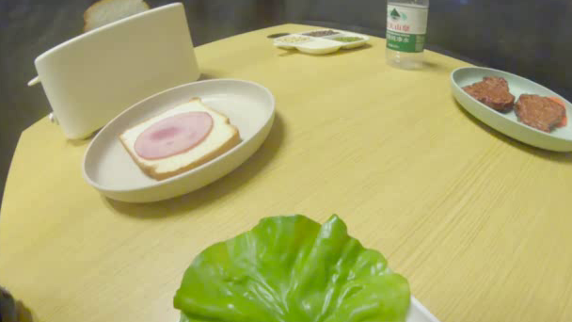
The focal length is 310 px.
* **the spot at pixel (x=389, y=76) depth (from camera):** 15 inches
* **the spot at pixel (x=483, y=19) camera depth:** 17 inches
* **depth of the spot at pixel (x=117, y=320):** 6 inches
* **camera range to the spot at pixel (x=156, y=104):** 13 inches
* **viewer distance to the spot at pixel (x=329, y=80):** 15 inches
* **measured distance the spot at pixel (x=392, y=32) to the spot at pixel (x=190, y=40):** 10 inches
* **distance from camera to the spot at pixel (x=392, y=32):** 15 inches
